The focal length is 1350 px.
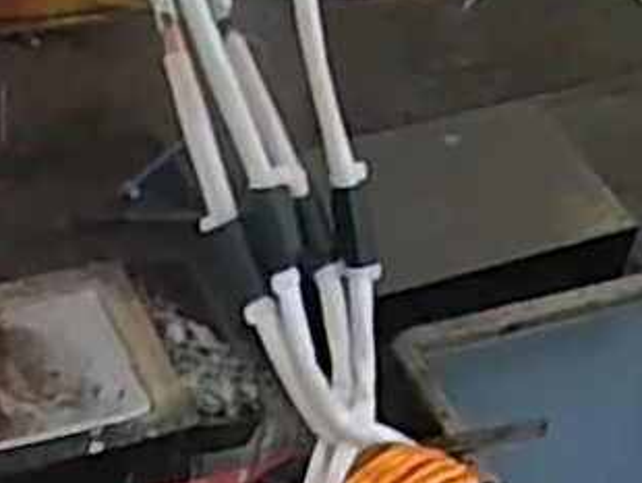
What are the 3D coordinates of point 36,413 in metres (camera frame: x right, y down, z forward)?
(-0.152, 0.092, 0.713)

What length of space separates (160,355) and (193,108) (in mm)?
283

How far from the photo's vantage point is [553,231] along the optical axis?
0.90 meters

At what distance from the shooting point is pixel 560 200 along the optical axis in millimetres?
923

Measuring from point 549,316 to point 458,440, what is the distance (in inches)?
4.99

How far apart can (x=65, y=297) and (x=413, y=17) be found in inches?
23.40

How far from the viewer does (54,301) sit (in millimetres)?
780

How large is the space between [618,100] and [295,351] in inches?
28.41

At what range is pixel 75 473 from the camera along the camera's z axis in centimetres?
75.4

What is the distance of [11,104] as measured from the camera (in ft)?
3.54

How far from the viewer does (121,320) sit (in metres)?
0.77

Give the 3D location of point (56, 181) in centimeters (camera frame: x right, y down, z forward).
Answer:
(-19.2, -4.3, 98.6)

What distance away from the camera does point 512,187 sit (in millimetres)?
931

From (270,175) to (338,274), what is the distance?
2.21 inches

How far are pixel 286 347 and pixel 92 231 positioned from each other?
47.0 centimetres

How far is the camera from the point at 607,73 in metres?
1.24

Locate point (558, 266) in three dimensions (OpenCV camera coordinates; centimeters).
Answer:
(16.2, 1.8, 93.4)

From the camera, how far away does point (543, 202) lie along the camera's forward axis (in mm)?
922
